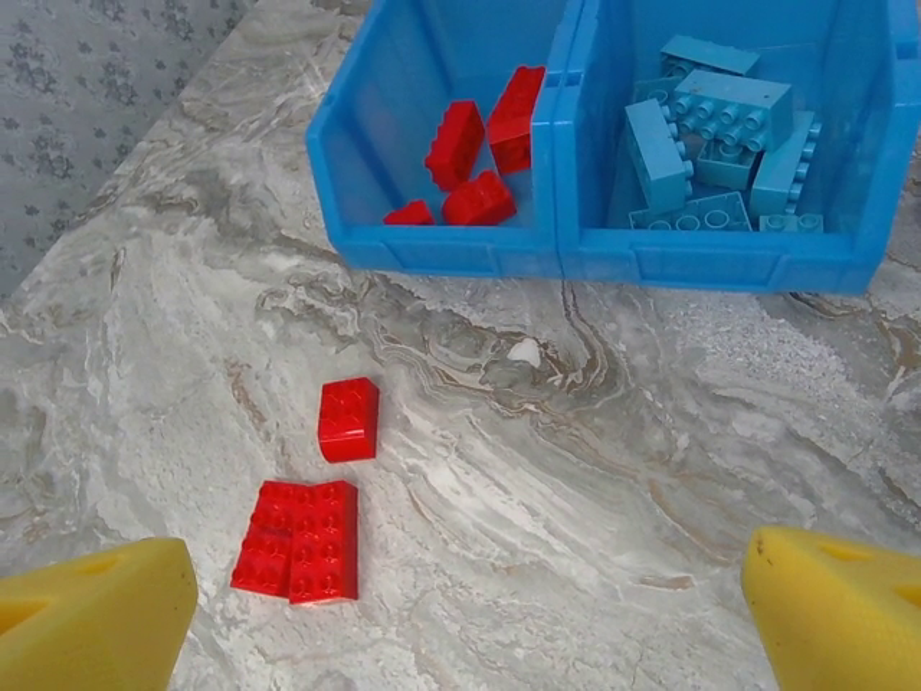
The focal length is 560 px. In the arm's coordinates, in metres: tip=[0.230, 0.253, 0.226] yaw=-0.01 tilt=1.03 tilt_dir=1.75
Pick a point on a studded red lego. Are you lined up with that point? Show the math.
Studded red lego: at (510, 121)
Spot straight below the gripper: (607, 646)
Error right in the picture ≈ -0.012 m
Error up in the picture ≈ 0.331 m
Picture right, in the arm's axes = (cos(yaw), sin(yaw)) = (cos(-0.01), sin(-0.01)) = (1.000, -0.010)
Picture up, in the arm's axes = (-sin(yaw), cos(yaw)) = (0.010, 1.000)
Move = error right × picture right + error up × picture up = -0.012 × (1.000, -0.010) + 0.331 × (0.010, 1.000) = (-0.009, 0.331) m
Goal = tip + move = (0.230, 0.253) + (-0.009, 0.331) = (0.221, 0.584) m
Distance to move = √((-0.009)² + 0.331²) = 0.331 m
Lined up (within 0.02 m)? 0.331 ≥ 0.02, so no
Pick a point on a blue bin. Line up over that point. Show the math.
Blue bin: at (420, 56)
Spot straight below the gripper: (607, 646)
Error right in the picture ≈ -0.071 m
Error up in the picture ≈ 0.401 m
Picture right, in the arm's axes = (cos(yaw), sin(yaw)) = (cos(-0.01), sin(-0.01)) = (1.000, -0.010)
Picture up, in the arm's axes = (-sin(yaw), cos(yaw)) = (0.010, 1.000)
Move = error right × picture right + error up × picture up = -0.071 × (1.000, -0.010) + 0.401 × (0.010, 1.000) = (-0.067, 0.402) m
Goal = tip + move = (0.230, 0.253) + (-0.067, 0.402) = (0.163, 0.655) m
Distance to move = √((-0.067)² + 0.402²) = 0.408 m
Lined up before moving (within 0.02 m)? 0.408 ≥ 0.02, so no
